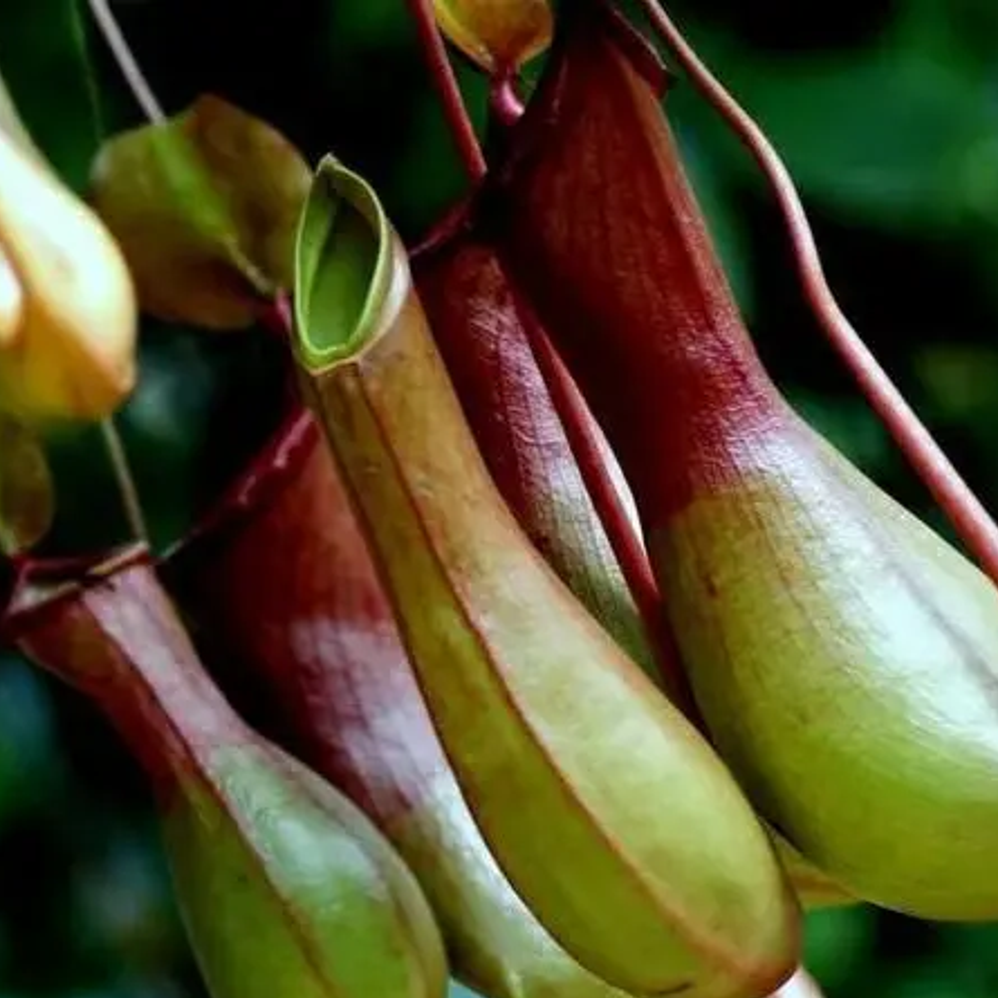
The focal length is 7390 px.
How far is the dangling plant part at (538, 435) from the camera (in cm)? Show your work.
Edges: (460, 227), (631, 657)
True size ≈ 6.2 cm
Size in the image = √((631 - 460)² + (657 - 227)²) = 463 px
Depth = focal length · true size / size in the image = 7390 · 6.2 / 463 = 99.0 cm
